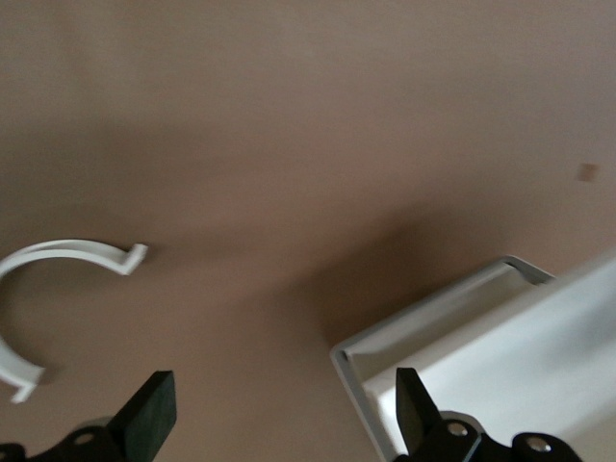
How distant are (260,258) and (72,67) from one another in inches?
9.38

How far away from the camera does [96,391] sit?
410 mm

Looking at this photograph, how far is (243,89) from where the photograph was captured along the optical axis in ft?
1.12

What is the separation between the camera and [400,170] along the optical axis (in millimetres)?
419

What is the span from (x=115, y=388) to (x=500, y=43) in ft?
1.87

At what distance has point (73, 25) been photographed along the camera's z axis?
29.0cm

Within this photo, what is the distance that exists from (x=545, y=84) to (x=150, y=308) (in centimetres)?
51.3

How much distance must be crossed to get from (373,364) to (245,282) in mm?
192

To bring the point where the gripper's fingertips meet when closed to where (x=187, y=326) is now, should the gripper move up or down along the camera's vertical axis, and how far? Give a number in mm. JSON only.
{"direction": "down", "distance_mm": 39}

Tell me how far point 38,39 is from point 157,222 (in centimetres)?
17.0

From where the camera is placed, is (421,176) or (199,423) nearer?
(421,176)

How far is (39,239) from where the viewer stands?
33.8 cm

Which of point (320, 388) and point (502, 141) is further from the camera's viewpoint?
point (320, 388)

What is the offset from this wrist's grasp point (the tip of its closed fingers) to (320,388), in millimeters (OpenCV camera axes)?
(24, 145, 340)

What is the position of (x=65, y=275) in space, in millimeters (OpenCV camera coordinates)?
(-236, 39, 356)

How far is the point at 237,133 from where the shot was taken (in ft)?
1.16

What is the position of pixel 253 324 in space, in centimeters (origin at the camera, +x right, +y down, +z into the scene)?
(-6.7, 10.5, 43.7)

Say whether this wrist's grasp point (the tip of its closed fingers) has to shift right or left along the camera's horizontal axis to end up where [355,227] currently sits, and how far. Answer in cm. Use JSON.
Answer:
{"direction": "right", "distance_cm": 6.1}

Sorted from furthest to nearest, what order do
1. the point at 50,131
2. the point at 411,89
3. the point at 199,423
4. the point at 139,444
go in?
the point at 199,423, the point at 411,89, the point at 50,131, the point at 139,444

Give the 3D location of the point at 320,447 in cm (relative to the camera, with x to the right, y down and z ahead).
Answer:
(1.3, 31.2, 54.6)

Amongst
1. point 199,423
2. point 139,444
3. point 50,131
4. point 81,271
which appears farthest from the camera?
point 199,423

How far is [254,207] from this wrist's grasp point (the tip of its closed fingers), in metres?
0.24

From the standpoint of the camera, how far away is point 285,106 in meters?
0.36

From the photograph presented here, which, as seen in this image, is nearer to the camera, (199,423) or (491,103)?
(491,103)

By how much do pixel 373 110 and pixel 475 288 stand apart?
10.63 inches

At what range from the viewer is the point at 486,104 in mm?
420

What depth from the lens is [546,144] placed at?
0.46 meters
